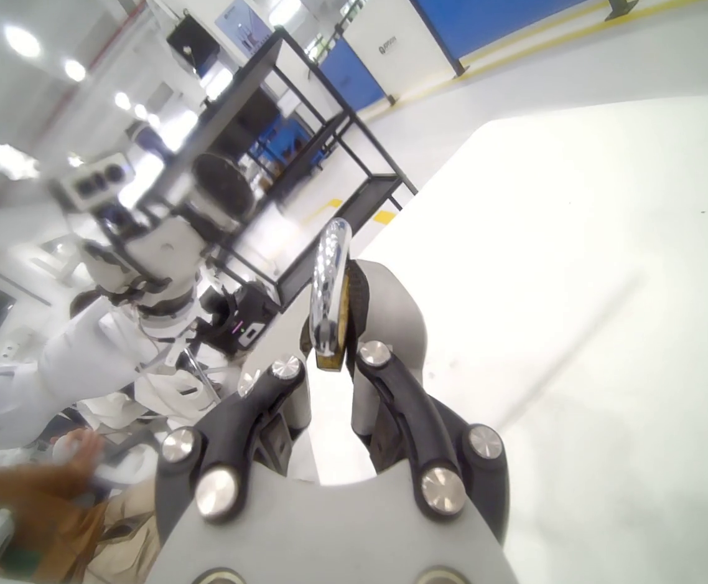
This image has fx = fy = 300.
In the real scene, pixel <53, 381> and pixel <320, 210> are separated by 289.2 centimeters, point to point.
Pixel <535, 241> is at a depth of 33.6 centimeters.
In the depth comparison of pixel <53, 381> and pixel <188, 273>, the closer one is pixel <188, 273>.
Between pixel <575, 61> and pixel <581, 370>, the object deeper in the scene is pixel <575, 61>.
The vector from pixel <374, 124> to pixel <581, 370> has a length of 437.0 centimeters.
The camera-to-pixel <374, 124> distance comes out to 394.7 centimeters.
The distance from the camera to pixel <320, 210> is 307.5 centimeters.
